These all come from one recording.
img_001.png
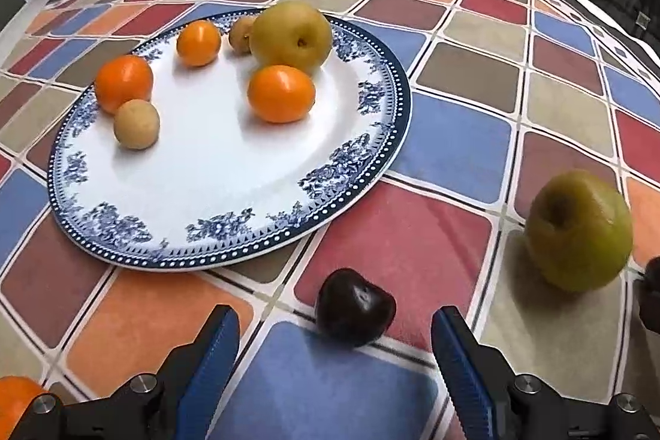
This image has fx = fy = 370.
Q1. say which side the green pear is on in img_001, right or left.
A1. Right.

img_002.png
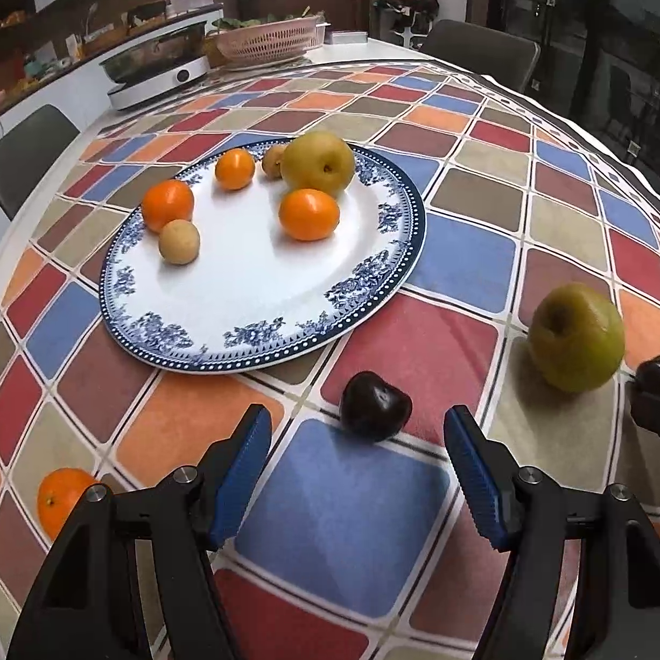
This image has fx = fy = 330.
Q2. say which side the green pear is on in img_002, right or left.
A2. Right.

